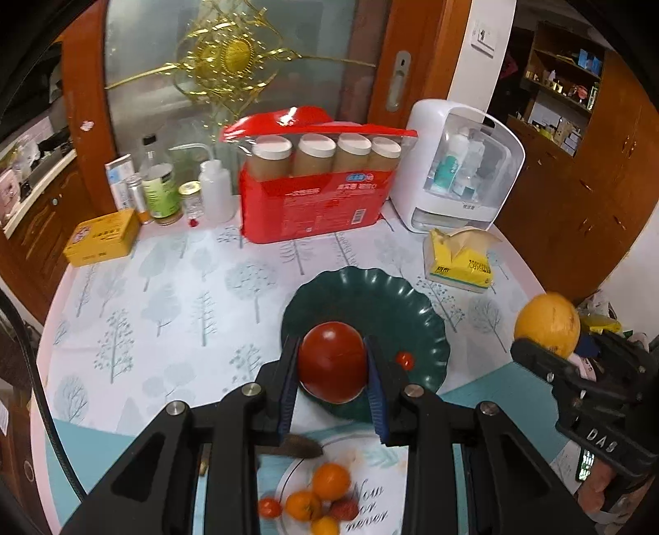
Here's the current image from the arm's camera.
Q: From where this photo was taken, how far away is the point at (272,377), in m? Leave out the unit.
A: 0.083
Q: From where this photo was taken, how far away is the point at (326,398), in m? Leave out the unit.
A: 0.106
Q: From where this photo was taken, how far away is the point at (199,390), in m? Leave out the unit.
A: 0.270
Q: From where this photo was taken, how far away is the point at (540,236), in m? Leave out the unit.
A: 1.362
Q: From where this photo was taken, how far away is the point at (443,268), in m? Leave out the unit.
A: 0.415
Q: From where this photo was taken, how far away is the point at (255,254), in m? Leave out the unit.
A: 0.429
